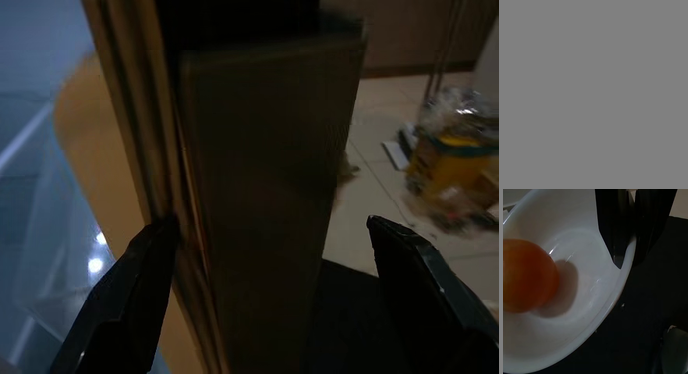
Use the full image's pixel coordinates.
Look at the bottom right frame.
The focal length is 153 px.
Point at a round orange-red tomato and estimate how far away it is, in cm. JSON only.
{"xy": [522, 279], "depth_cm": 11.2}
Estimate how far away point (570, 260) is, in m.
0.149
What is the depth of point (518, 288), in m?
0.110
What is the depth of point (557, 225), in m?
0.163
